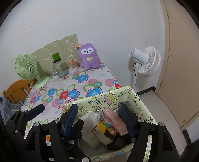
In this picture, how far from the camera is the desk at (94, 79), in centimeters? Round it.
44cm

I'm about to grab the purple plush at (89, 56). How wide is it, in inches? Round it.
5in

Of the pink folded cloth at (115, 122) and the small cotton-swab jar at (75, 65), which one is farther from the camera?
the small cotton-swab jar

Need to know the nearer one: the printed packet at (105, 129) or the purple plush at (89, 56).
the printed packet

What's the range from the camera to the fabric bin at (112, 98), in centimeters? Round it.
21cm

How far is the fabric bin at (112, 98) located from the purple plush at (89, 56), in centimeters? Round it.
40cm

